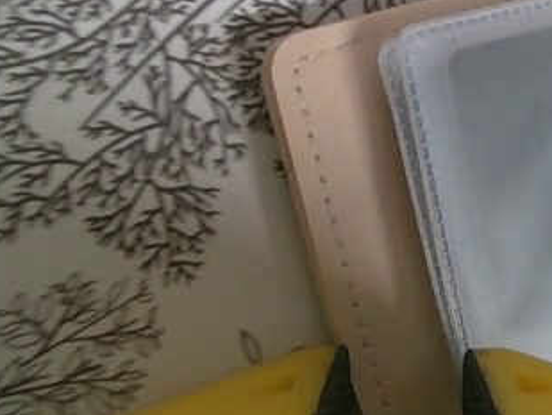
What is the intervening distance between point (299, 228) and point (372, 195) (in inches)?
0.44

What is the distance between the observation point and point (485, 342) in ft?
0.311

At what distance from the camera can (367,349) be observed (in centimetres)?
9.4

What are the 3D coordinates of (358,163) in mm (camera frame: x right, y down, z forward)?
(11, -6, 90)

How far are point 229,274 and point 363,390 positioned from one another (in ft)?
0.077

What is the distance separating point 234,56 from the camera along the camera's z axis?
0.296ft

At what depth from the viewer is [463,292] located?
9.3 centimetres

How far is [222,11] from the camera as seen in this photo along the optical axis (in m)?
0.089

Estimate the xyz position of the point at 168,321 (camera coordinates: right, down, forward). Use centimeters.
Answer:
(-1.3, 1.4, 9.1)

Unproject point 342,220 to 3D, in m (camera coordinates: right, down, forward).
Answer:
(0.009, 0.002, 0.091)

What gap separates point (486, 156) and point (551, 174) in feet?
0.037

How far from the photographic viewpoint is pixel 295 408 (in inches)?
2.99

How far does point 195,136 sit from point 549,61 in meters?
0.050

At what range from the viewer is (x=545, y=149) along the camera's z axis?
0.309 ft

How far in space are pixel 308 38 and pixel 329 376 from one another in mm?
41

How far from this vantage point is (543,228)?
95 mm

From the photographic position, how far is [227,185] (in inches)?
3.61

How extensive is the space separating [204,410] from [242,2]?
4.9 cm
